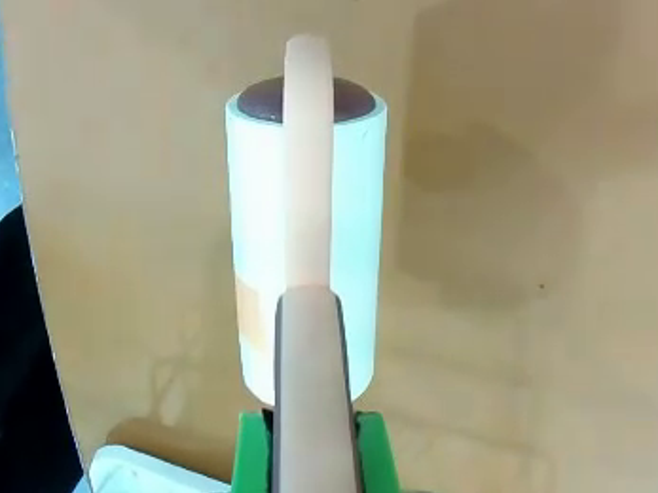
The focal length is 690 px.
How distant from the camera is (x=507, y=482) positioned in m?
0.329

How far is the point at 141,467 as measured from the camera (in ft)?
1.225

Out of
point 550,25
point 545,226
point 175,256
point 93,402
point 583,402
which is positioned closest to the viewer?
point 550,25

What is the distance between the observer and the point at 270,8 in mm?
248

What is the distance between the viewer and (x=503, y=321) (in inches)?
11.22

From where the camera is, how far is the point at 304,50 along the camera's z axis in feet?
0.579

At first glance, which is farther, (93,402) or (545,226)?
(93,402)

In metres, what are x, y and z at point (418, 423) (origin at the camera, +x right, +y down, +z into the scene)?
(0.044, 0.087, 0.329)

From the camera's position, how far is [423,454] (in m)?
0.339

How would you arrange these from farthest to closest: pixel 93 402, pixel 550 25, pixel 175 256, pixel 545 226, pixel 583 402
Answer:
pixel 93 402 → pixel 175 256 → pixel 583 402 → pixel 545 226 → pixel 550 25

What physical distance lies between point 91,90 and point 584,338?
0.242 m

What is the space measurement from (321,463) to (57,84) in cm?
24.3

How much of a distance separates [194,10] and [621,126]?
0.554 feet

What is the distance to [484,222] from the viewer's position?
0.265 m

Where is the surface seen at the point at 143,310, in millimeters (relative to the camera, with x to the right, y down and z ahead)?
(-96, 32, 344)

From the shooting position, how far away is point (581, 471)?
0.310m

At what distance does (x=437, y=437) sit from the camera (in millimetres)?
330

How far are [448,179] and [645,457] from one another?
0.551 ft

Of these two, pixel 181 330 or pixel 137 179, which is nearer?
pixel 137 179

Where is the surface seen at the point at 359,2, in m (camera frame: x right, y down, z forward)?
(0.010, -0.088, 0.236)

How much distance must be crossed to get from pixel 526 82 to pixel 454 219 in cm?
6.3

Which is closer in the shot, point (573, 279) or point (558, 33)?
point (558, 33)

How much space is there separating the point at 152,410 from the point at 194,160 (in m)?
0.165
